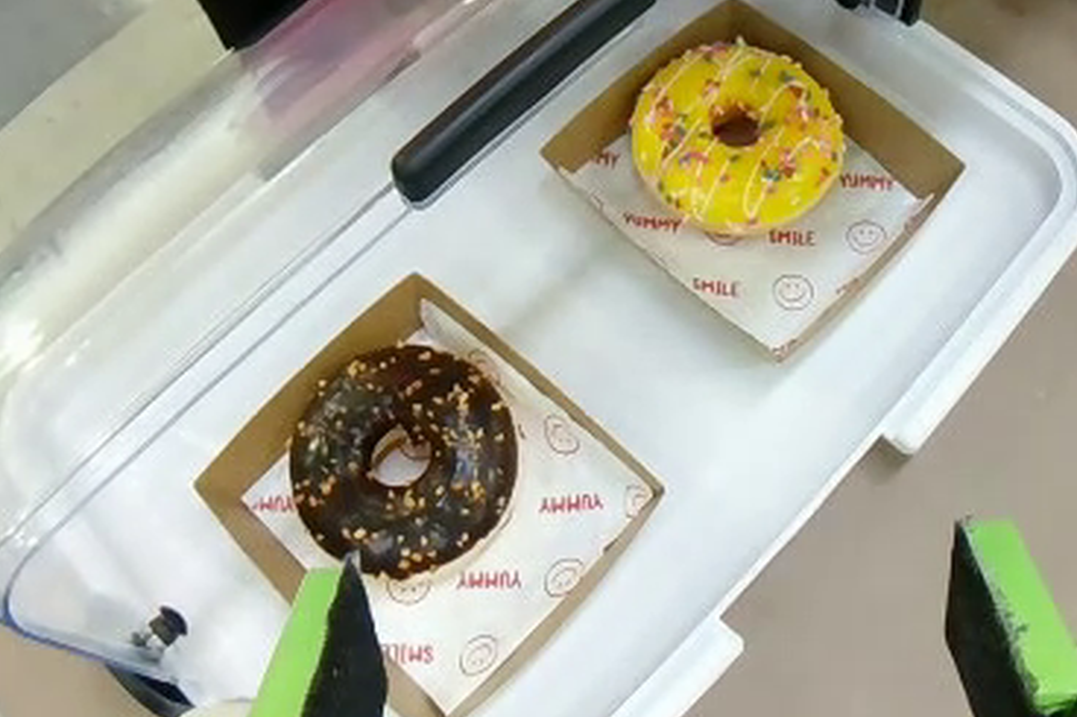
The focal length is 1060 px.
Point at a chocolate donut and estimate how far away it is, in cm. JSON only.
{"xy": [414, 528], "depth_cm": 38.4}
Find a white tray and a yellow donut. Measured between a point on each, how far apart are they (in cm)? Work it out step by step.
White tray: pixel (744, 434), depth ≈ 43.1 cm
Yellow donut: pixel (738, 141), depth ≈ 46.7 cm
Gap across the image ≈ 12.4 cm
Depth gap = 46.7 - 43.1 = 3.6 cm
Straight-line distance = √(gap across the image² + depth gap²) = √(12.4² + 3.6²) = 12.9 cm
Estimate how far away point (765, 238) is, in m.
0.467
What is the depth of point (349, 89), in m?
0.501
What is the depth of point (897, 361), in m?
0.441
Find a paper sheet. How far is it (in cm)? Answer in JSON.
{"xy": [452, 621], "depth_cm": 39.6}
